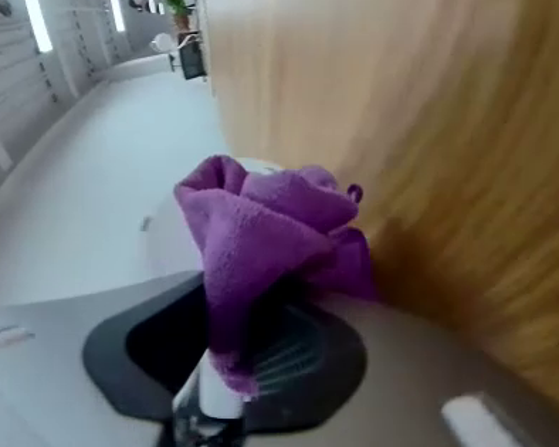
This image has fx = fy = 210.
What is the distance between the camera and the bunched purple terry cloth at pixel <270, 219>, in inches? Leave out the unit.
2.7
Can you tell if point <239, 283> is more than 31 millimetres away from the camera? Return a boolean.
true
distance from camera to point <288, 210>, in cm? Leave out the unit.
8.0
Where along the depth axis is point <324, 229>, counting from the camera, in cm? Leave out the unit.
8.6
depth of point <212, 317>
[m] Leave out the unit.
0.074
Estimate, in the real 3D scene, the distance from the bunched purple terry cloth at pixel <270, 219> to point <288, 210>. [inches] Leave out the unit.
0.5
